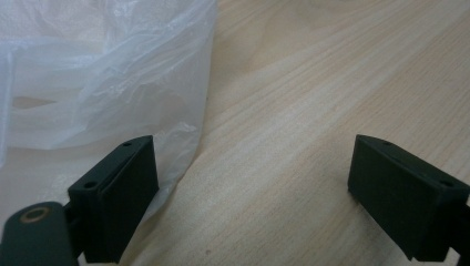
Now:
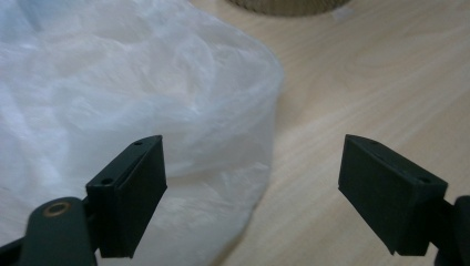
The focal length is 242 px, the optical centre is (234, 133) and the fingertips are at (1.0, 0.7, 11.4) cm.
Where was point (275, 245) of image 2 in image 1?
[209, 222]
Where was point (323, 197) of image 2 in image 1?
[275, 159]
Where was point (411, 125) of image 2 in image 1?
[387, 66]
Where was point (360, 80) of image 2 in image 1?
[328, 15]
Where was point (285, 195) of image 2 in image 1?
[226, 159]
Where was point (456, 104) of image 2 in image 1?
[439, 39]
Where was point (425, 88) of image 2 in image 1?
[404, 22]
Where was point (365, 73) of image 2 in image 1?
[334, 7]
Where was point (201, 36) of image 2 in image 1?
out of view
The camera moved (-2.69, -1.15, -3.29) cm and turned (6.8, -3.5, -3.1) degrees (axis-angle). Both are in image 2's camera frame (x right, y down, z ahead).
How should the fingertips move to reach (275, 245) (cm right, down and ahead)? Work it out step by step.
In image 1: (209, 222)
Lens distortion: small
With the camera's turn undone = (209, 222) rotated by (-6.8, 3.5, 3.1) degrees = (217, 254)
Disparity in x = 217 - 275 = -58 px
Pixels from centre = 217 - 234 = -17 px
Depth = (focal length * move right - pixels from centre * move ahead) / disparity = (242 * (-2.69) - (-17) * (-3.29)) / (-58) = (-650.98 - 55.93) / (-58) = -706.91 / (-58) = 12.2 cm
Right of the camera = (x - centre x) * depth / focal length = (275 - 234) * 12.2 / 242 = 2.1 cm
Down from the camera = (y - centre y) * depth / focal length = (245 - 133) * 12.2 / 242 = 5.6 cm
Offset = (right, down, depth) - fingertips = (2.1, 5.6, 12.2) - (1.0, 0.7, 11.4) = (1.1, 4.9, 0.8) cm
Between the fingers? no
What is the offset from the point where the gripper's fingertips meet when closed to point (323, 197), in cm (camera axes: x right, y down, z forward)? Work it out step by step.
In image 1: (275, 159)
Lens distortion: small
With the camera's turn undone = (275, 159) rotated by (-6.8, 3.5, 3.1) degrees = (289, 192)
Disparity in x = 289 - 323 = -34 px
Pixels from centre = 289 - 234 = 55 px
Depth = (focal length * move right - pixels from centre * move ahead) / disparity = (242 * (-2.69) - 55 * (-3.29)) / (-34) = (-650.98 - (-180.95)) / (-34) = -470.03 / (-34) = 13.8 cm
Right of the camera = (x - centre x) * depth / focal length = (323 - 234) * 13.8 / 242 = 5.1 cm
Down from the camera = (y - centre y) * depth / focal length = (197 - 133) * 13.8 / 242 = 3.6 cm
Offset = (right, down, depth) - fingertips = (5.1, 3.6, 13.8) - (1.0, 0.7, 11.4) = (4.1, 2.9, 2.4) cm
Between the fingers? no
